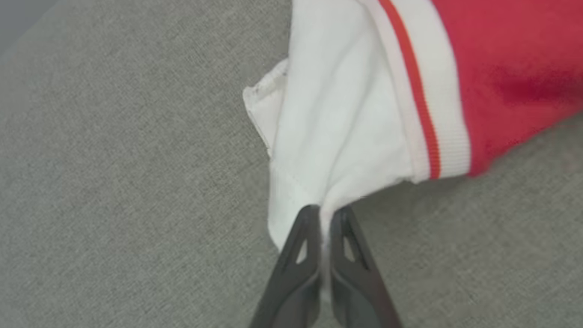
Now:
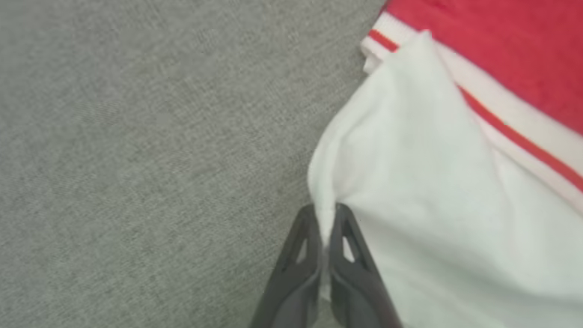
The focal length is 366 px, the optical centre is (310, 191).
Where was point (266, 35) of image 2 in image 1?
[283, 58]
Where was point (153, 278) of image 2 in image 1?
[215, 253]
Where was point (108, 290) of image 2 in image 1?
[183, 266]
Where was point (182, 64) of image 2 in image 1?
[224, 91]
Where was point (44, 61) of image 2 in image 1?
[129, 106]
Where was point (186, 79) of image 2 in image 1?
[228, 101]
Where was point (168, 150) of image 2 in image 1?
[218, 156]
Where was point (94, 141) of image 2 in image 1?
[167, 157]
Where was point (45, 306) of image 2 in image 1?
[138, 284]
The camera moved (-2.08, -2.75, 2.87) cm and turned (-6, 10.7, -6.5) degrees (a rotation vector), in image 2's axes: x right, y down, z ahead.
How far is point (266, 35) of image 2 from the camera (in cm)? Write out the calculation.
In image 1: (283, 58)
Lens distortion: small
With the camera's turn undone = (283, 58) rotated by (6, -10.7, 6.5) degrees = (229, 2)
Shift in x = 229 − 266 = -37 px
Pixels from centre = 229 − 310 = -81 px
Depth = (focal length × move right − pixels from centre × move ahead) ÷ shift = (366 × (-2.08) − (-81) × 2.87) ÷ (-37) = (-761.28 − (-232.47)) ÷ (-37) = -528.81 ÷ (-37) = 14.3 cm
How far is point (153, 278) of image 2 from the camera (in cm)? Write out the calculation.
In image 1: (215, 253)
Lens distortion: small
With the camera's turn undone = (215, 253) rotated by (6, -10.7, 6.5) degrees = (134, 201)
Shift in y = 201 − 278 = -77 px
Pixels from centre = 201 − 191 = 10 px
Depth = (focal length × move down − pixels from centre × move ahead) ÷ shift = (366 × (-2.75) − 10 × 2.87) ÷ (-77) = (-1006.5 − 28.7) ÷ (-77) = -1035.2 ÷ (-77) = 13.4 cm
